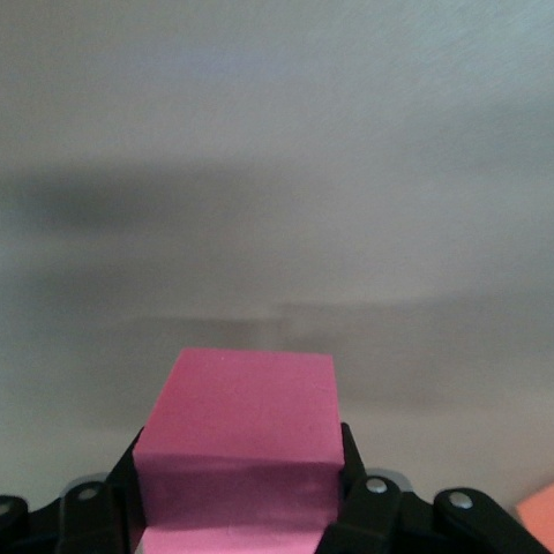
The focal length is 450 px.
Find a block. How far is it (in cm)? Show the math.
Pixel: (240, 456)
Endpoints: (134, 451), (342, 451)
Size in pixels = 342 - 134 = 208 px
Actual size ≈ 5.4 cm
Distance = focal length · actual size / size in pixels = 450 · 5.4 / 208 = 11.7 cm
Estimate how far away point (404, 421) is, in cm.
25.5
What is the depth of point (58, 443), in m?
0.280
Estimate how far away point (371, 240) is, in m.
0.218
